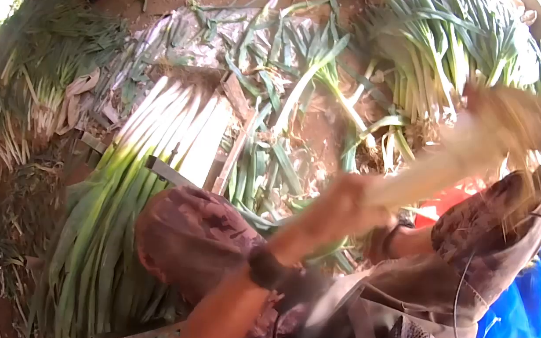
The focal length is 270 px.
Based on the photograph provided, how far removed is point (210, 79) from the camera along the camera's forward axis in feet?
2.154

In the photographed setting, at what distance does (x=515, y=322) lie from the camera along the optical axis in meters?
0.440

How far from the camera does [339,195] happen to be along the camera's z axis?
293 mm

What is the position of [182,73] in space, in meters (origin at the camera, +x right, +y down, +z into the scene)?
(-0.254, -0.268, 0.701)

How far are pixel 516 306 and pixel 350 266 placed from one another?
56.5 centimetres

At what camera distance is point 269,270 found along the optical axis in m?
0.294

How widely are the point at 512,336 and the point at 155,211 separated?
3.109ft

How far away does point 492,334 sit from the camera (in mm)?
458

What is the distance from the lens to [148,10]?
1.561 meters

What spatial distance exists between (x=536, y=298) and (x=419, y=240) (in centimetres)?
52.5

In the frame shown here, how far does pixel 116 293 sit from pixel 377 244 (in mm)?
711

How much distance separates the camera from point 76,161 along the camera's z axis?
1.227 meters

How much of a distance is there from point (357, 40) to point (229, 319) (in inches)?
45.42

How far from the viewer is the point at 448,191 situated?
67.3cm

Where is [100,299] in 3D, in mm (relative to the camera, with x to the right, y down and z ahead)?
(-366, 250, 429)

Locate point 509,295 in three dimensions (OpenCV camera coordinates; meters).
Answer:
(0.714, 0.375, 0.510)

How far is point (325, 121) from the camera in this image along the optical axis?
36.60 inches

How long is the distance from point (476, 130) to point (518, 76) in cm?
87.2
